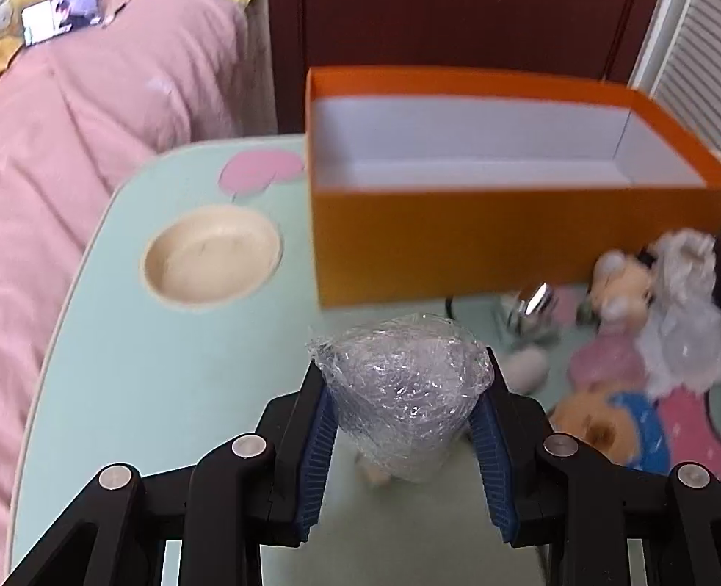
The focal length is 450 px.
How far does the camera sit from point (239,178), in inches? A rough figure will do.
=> The range from the camera to point (239,178) is 11 in.
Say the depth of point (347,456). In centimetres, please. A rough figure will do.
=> The depth of point (347,456) is 16 cm.
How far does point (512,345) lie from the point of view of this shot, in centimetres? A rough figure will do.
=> Point (512,345) lies at roughly 20 cm from the camera.
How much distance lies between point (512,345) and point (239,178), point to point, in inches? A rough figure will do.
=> The distance of point (512,345) from point (239,178) is about 8 in.
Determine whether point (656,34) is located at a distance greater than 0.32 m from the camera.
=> yes
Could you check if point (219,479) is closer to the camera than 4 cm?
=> no
